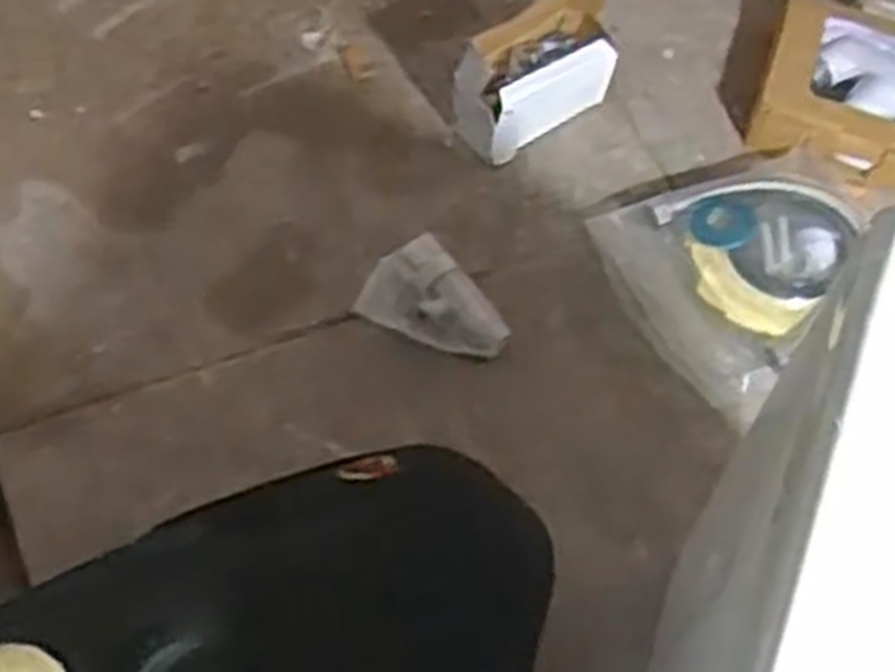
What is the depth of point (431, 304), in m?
0.79
